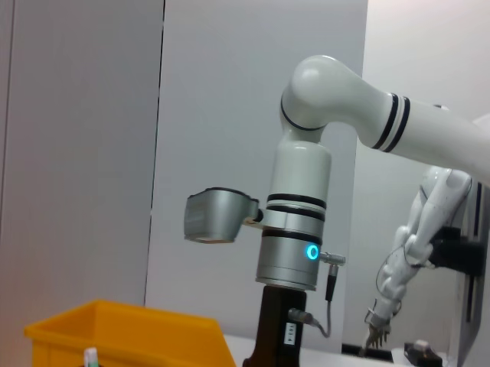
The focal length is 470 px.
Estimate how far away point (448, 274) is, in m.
2.519
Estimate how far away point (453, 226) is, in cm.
193.3
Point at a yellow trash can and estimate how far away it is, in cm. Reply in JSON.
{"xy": [130, 339], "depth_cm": 63.0}
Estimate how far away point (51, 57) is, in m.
0.626
